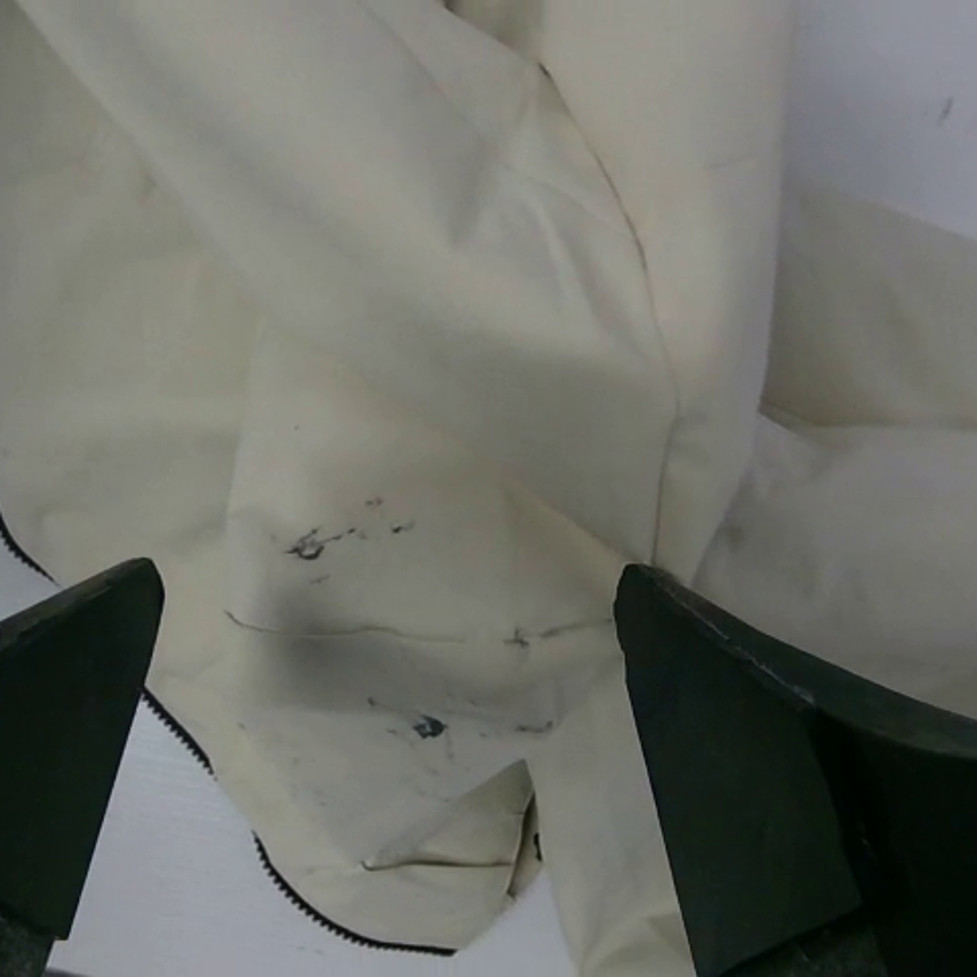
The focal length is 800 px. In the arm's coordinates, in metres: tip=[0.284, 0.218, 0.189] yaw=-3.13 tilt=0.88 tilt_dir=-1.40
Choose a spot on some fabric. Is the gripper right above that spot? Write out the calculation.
Fabric: pixel (371, 314)
Going straight down, the gripper lands at: (409, 570)
Error right in the picture ≈ -0.005 m
Error up in the picture ≈ 0.053 m
Picture right, in the arm's axes = (cos(yaw), sin(yaw)) = (cos(-3.13), sin(-3.13)) = (-1.000, -0.012)
Picture up, in the arm's axes = (-sin(yaw), cos(yaw)) = (0.012, -1.000)
Move = error right × picture right + error up × picture up = -0.005 × (-1.000, -0.012) + 0.053 × (0.012, -1.000) = (0.006, -0.053) m
Goal = tip + move = (0.284, 0.218) + (0.006, -0.053) = (0.290, 0.165) m
Length of the move = √(0.006² + (-0.053)²) = 0.053 m
Lined up (within 0.02 m)? 0.053 ≥ 0.02, so no
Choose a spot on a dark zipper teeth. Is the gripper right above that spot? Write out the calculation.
Dark zipper teeth: pixel (182, 733)
Going straight down, the gripper lands at: (409, 570)
Error right in the picture ≈ -0.119 m
Error up in the picture ≈ -0.083 m
Picture right, in the arm's axes = (cos(yaw), sin(yaw)) = (cos(-3.13), sin(-3.13)) = (-1.000, -0.012)
Picture up, in the arm's axes = (-sin(yaw), cos(yaw)) = (0.012, -1.000)
Move = error right × picture right + error up × picture up = -0.119 × (-1.000, -0.012) + (-0.083) × (0.012, -1.000) = (0.118, 0.084) m
Goal = tip + move = (0.284, 0.218) + (0.118, 0.084) = (0.402, 0.302) m
Length of the move = √(0.118² + 0.084²) = 0.145 m
Lined up (within 0.02 m)? 0.145 ≥ 0.02, so no
